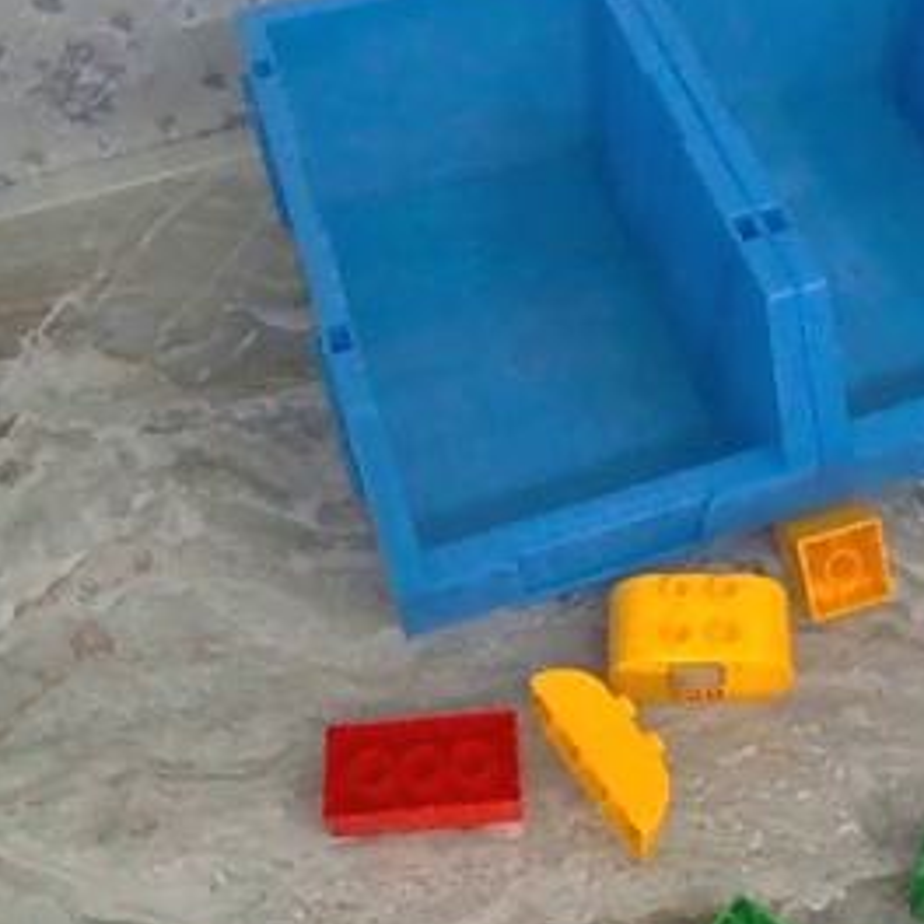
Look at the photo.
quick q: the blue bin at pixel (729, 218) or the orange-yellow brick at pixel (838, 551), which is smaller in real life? orange-yellow brick
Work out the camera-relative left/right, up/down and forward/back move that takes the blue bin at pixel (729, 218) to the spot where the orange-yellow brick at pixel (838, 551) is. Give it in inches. right 1.6, then down 4.7, then forward 0.9
